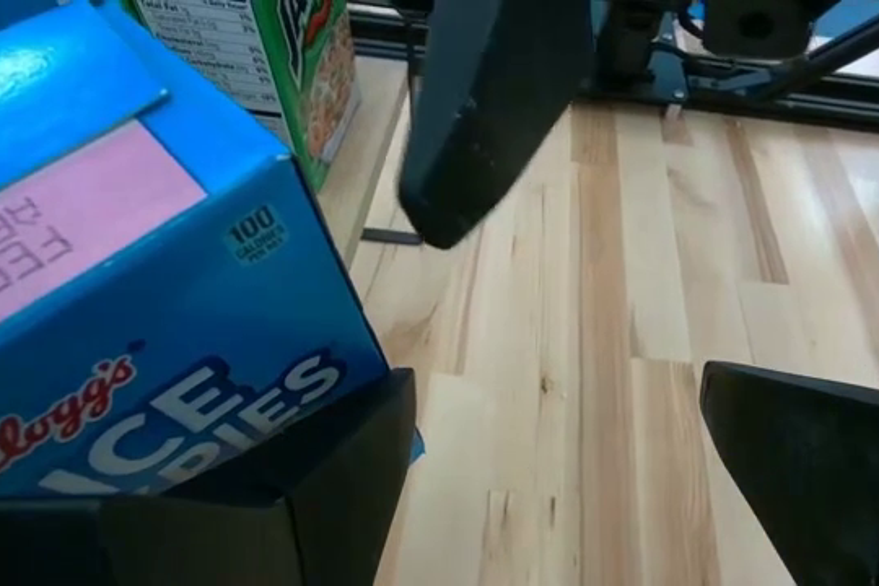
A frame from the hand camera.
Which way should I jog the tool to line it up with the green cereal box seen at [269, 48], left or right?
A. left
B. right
A. left
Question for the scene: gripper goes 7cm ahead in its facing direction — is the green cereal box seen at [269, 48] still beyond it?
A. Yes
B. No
A. Yes
